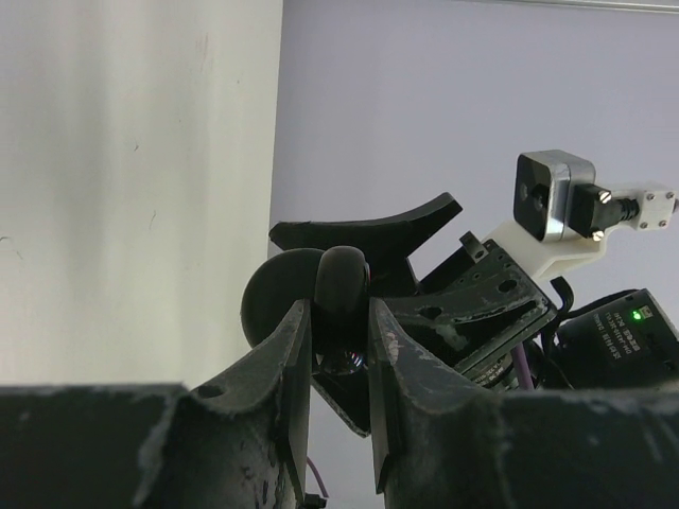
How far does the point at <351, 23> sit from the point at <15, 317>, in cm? 66.5 centimeters
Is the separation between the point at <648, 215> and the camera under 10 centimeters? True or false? False
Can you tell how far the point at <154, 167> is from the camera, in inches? 12.6 inches
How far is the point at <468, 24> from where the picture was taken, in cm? 67.1 centimeters
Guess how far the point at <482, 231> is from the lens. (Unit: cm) 71.3 centimeters
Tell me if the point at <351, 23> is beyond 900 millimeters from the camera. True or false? False
